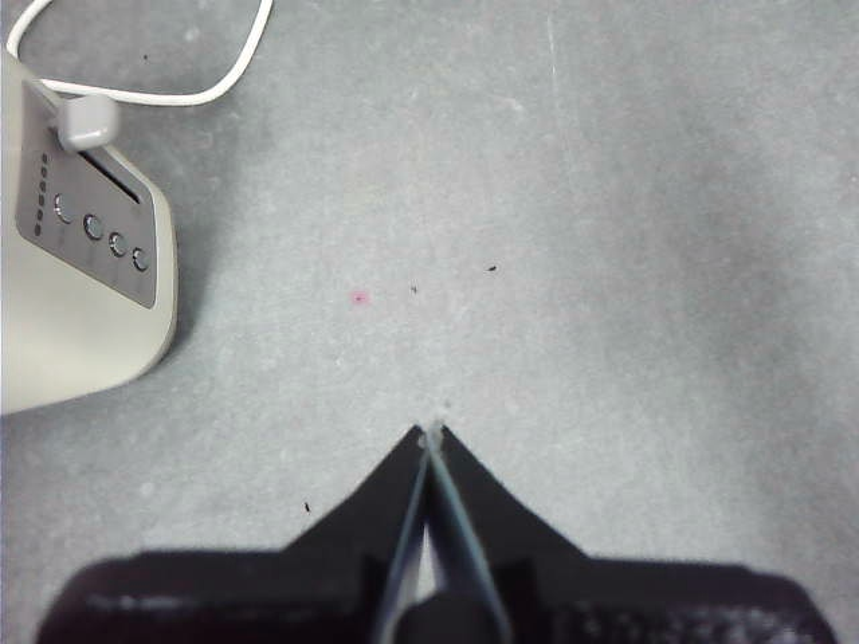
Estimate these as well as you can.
Right now, the button at (87, 124) is 25.3 centimetres from the gripper tips.
